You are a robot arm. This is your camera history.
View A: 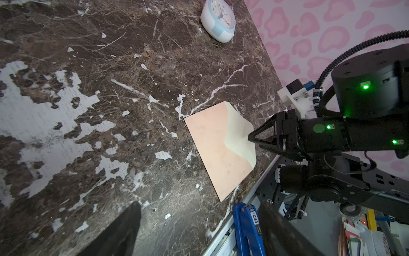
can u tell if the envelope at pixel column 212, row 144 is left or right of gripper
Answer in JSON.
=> {"answer": "right"}
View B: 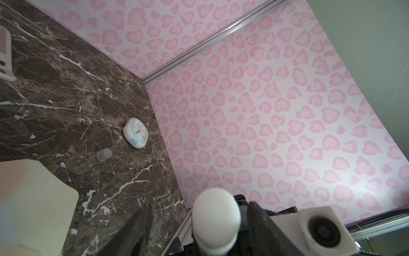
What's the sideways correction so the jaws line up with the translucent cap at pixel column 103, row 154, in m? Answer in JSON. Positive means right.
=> {"right_m": -0.238}
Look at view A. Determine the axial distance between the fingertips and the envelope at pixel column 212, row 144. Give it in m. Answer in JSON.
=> {"answer_m": 0.180}
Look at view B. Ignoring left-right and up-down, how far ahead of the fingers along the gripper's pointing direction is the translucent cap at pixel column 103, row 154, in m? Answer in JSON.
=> {"answer_m": 0.239}
